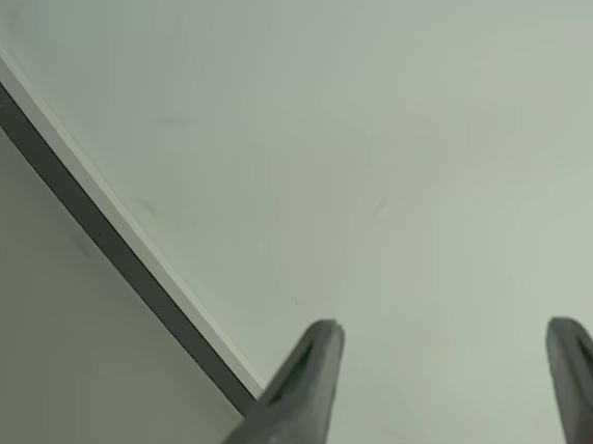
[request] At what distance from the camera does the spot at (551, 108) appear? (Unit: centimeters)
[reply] 55 cm
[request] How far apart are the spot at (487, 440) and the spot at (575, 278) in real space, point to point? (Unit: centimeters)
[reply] 32 cm
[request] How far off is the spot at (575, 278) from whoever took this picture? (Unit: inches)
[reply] 24 in
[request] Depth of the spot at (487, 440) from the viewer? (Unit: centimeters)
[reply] 74 cm
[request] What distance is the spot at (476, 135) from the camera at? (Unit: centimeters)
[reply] 59 cm
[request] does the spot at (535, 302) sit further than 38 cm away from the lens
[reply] yes
